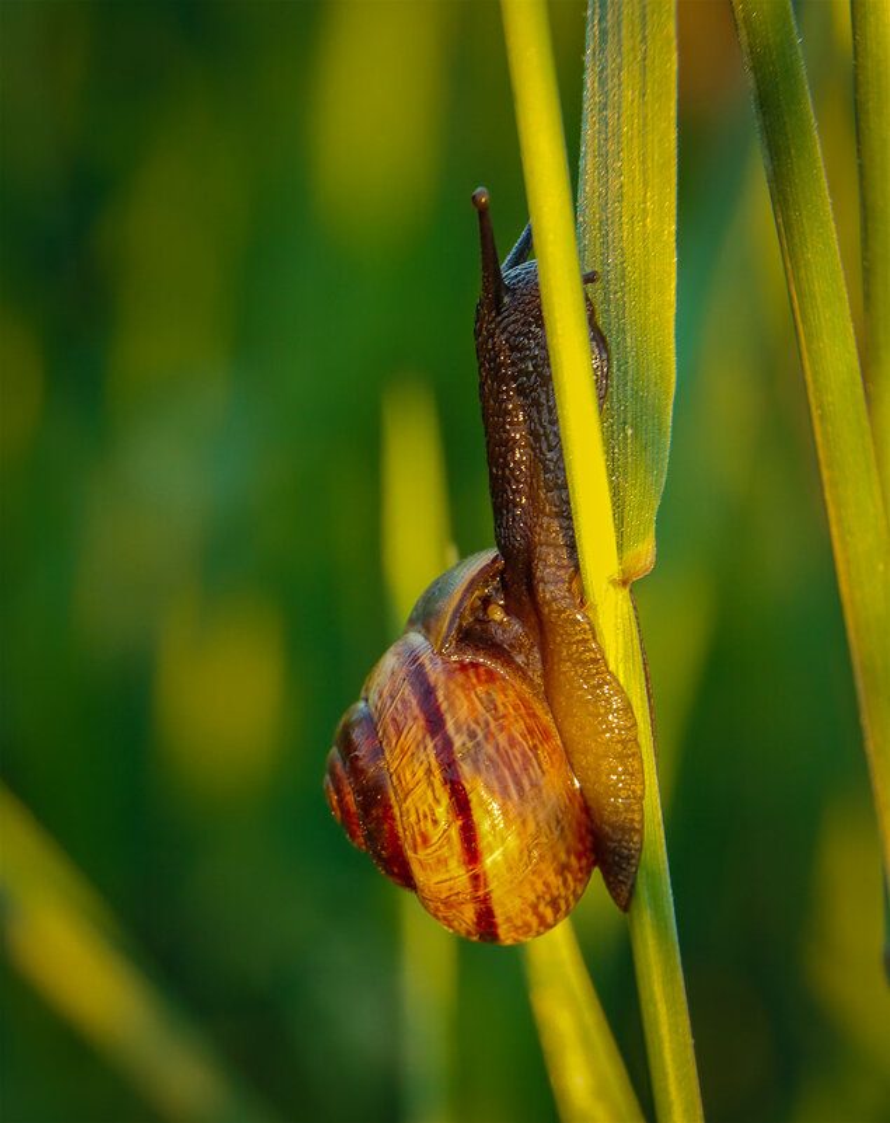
The longest measurement of the snail seen at x=499, y=676 is around 3.6 cm.
Physically, the striped shell seen at x=463, y=771 is about 1.8 cm in length.
The real width of the snail seen at x=499, y=676 is roughly 1.3 cm.
